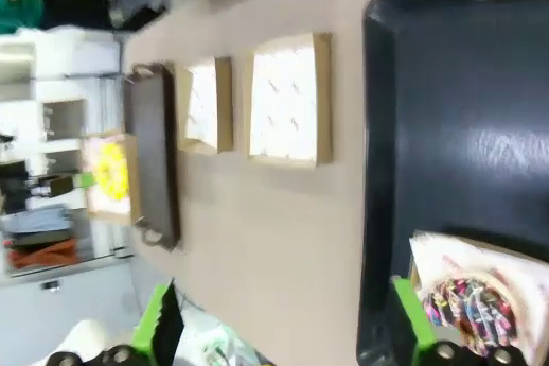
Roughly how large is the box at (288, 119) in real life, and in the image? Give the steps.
True size ≈ 15.0 cm
Opposite edges: (288, 37), (288, 166)
Apparent size = 166 - 37 = 129 px
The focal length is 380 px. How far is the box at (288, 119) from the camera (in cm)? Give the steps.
Distance = focal length × true size / apparent size = 380 × 15.0 / 129 = 44.2 cm
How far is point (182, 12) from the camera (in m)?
0.650
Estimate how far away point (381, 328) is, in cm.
37.9
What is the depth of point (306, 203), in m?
0.457
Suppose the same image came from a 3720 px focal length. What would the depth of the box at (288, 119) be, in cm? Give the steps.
Distance = focal length × true size / apparent size = 3720 × 15.0 / 129 = 432.6 cm
